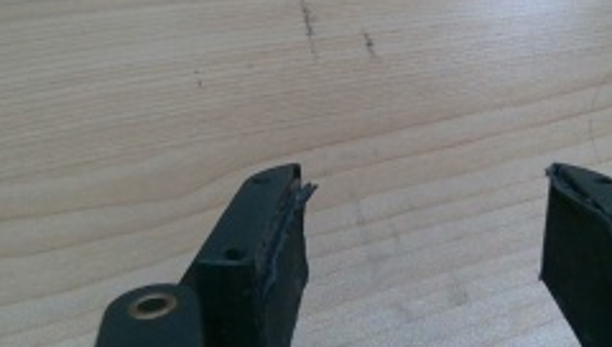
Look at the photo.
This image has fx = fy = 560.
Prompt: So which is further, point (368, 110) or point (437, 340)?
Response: Point (368, 110)

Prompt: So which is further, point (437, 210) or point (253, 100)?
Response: Point (253, 100)

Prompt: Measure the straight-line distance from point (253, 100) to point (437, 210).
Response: 3 inches

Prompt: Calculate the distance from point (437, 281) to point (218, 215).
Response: 3 inches

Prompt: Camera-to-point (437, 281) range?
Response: 6 inches

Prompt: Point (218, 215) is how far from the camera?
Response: 7 inches

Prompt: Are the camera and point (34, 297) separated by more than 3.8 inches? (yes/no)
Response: Yes

